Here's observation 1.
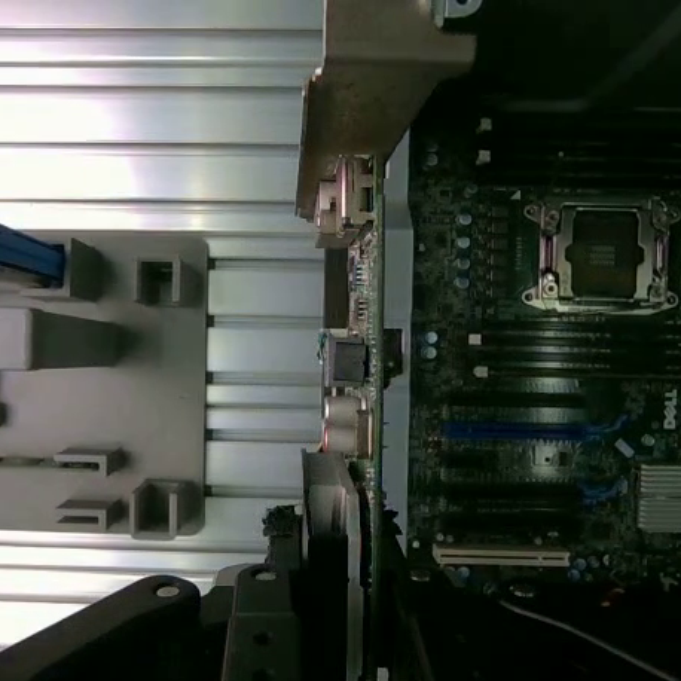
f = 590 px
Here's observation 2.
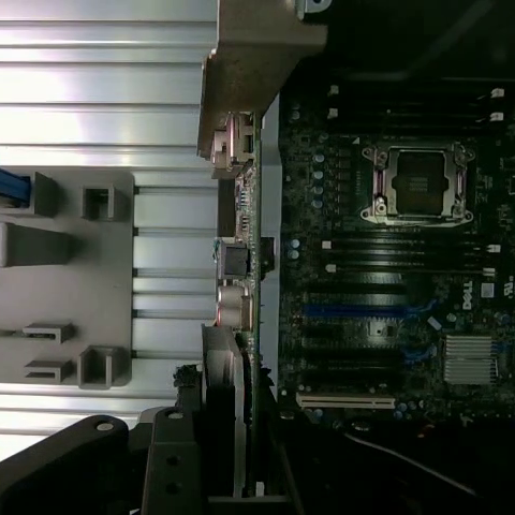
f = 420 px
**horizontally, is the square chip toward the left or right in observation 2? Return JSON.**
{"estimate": "right"}

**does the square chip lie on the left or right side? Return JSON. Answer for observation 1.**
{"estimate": "right"}

